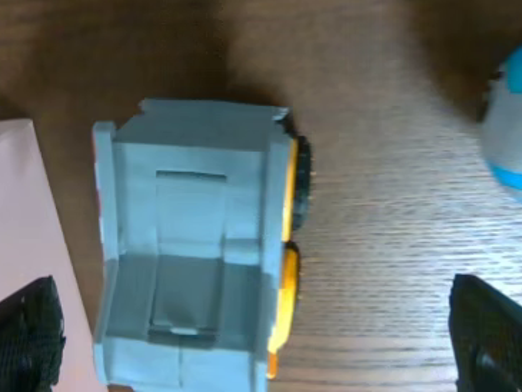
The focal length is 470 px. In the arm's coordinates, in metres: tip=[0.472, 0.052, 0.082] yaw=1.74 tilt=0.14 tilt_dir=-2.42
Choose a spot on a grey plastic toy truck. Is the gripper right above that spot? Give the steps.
Grey plastic toy truck: pixel (205, 163)
Going straight down, the gripper lands at: (250, 242)
Offset right in the picture ≈ -0.011 m
Offset up in the picture ≈ 0.020 m
Picture right, in the arm's axes = (cos(yaw), sin(yaw)) = (cos(1.74), sin(1.74)) = (-0.168, 0.986)
Picture up, in the arm's axes = (-sin(yaw), cos(yaw)) = (-0.986, -0.168)
Move = offset right · picture right + offset up · picture up = -0.011 · (-0.168, 0.986) + 0.020 · (-0.986, -0.168) = (-0.018, -0.014) m
New position = tip + move = (0.472, 0.052) + (-0.018, -0.014) = (0.454, 0.038) m
Length of the move = √((-0.018)² + (-0.014)²) = 0.023 m
Lined up (within 0.02 m)? 0.023 ≥ 0.02, so no
